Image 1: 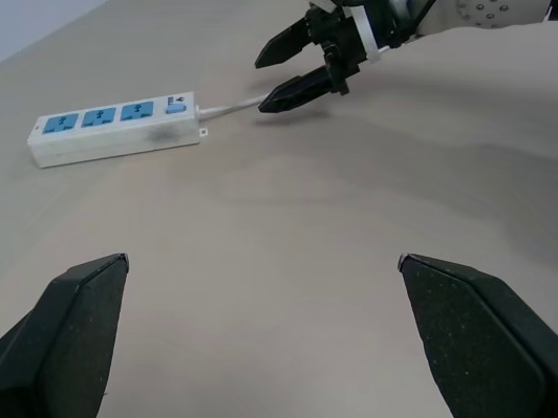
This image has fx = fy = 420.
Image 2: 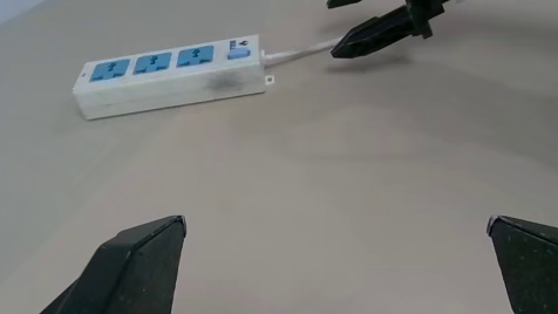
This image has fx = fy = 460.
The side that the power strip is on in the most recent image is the left.
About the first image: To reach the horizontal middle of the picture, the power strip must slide right.
